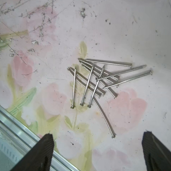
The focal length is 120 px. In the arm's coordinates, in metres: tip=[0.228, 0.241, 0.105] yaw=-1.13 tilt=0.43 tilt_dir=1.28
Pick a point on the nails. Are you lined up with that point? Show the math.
Nails: pixel (98, 79)
Where the gripper would land: (118, 94)
Gap right in the image: about -0.031 m
Gap up in the image: about 0.020 m
Image right, in the arm's axes = (cos(yaw), sin(yaw)) = (cos(-1.13), sin(-1.13)) = (0.427, -0.904)
Image up, in the arm's axes = (-sin(yaw), cos(yaw)) = (0.904, 0.427)
Move = gap right * image right + gap up * image up = -0.031 * (0.427, -0.904) + 0.020 * (0.904, 0.427) = (0.005, 0.037) m
New position = tip + move = (0.228, 0.241) + (0.005, 0.037) = (0.233, 0.278) m
Distance to move = sqrt(0.005^2 + 0.037^2) = 0.037 m
Lined up (within 0.02 m)? 0.037 >= 0.02, so no
